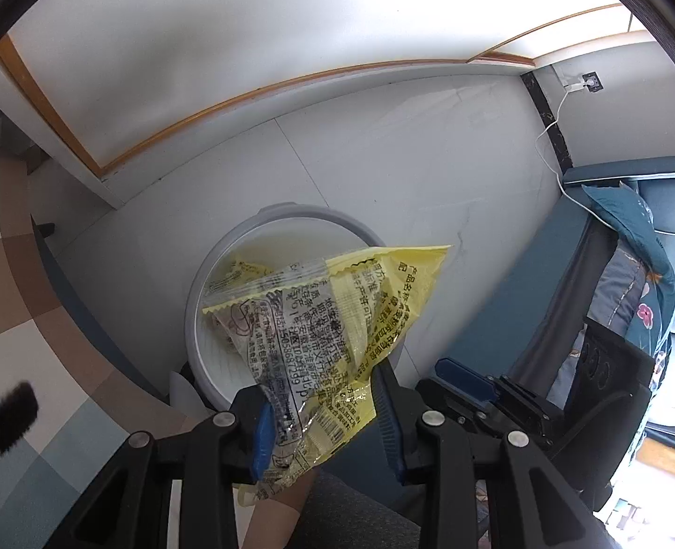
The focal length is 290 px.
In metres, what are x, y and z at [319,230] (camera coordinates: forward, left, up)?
(0.260, 0.016, 0.040)

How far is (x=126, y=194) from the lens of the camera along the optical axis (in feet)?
1.055

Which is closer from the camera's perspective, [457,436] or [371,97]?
[457,436]

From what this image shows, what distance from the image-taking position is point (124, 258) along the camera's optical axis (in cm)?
34.6

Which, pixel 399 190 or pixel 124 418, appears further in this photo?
pixel 399 190

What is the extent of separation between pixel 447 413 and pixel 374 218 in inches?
16.62

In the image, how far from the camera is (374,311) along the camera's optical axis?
3.76 inches

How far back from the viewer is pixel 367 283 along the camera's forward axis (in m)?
0.096

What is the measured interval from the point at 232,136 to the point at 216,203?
0.116 m

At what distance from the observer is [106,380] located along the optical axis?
0.448ft

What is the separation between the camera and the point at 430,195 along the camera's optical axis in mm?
595

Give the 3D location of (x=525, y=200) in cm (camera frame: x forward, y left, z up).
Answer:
(80.0, -63.1, 25.7)

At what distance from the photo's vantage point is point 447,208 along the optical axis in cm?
61.7

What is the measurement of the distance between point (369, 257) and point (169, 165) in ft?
1.266

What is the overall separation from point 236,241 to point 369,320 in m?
0.146

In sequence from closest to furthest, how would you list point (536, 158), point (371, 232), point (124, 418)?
point (124, 418) < point (371, 232) < point (536, 158)

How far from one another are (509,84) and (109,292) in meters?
1.414

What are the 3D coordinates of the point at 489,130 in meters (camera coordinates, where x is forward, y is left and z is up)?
(0.722, -0.469, 0.448)

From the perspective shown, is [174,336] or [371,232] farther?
[174,336]

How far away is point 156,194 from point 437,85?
0.714 meters

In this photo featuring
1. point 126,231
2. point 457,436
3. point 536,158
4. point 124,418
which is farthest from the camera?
point 536,158

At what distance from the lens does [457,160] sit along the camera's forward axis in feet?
2.101

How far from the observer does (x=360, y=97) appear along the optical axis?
1.707ft
